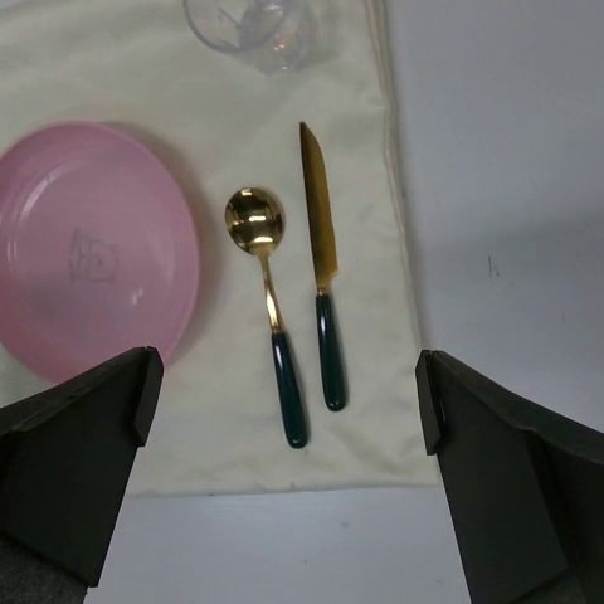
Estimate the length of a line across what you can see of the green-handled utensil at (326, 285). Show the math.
Real span ~ 18.9 cm
Edges: (312, 134), (338, 411)
Span in pixels = sqrt((338 - 312)**2 + (411 - 134)**2) = 278 px
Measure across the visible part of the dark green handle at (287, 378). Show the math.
Real span ~ 8.3 cm
Edges: (279, 332), (299, 448)
Span in pixels = sqrt((299 - 279)**2 + (448 - 332)**2) = 118 px
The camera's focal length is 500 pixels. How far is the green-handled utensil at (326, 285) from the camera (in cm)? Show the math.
Depth = focal length * real span / span in pixels = 500 * 18.9 / 278 = 34.0 cm
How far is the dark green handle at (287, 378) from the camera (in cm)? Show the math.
Depth = focal length * real span / span in pixels = 500 * 8.3 / 118 = 35.2 cm
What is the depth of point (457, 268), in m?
0.321
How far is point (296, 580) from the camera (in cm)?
37.9
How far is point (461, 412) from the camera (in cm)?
11.5
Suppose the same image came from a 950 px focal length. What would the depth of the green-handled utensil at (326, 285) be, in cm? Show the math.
Depth = focal length * real span / span in pixels = 950 * 18.9 / 278 = 64.6 cm
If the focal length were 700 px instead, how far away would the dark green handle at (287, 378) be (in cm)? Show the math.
Depth = focal length * real span / span in pixels = 700 * 8.3 / 118 = 49.2 cm
